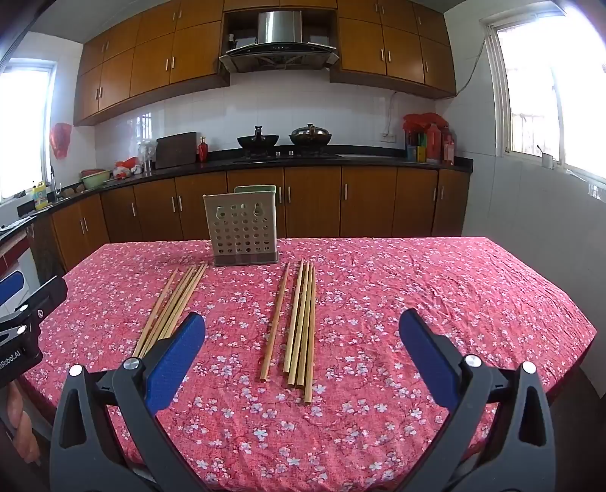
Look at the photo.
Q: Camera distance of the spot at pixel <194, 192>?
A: Roughly 1402 mm from the viewpoint.
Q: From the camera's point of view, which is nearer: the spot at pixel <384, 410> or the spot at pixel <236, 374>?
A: The spot at pixel <384, 410> is closest.
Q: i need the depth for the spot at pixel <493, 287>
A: Its depth is about 335 mm.
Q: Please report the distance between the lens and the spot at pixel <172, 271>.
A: Maybe 413 mm.
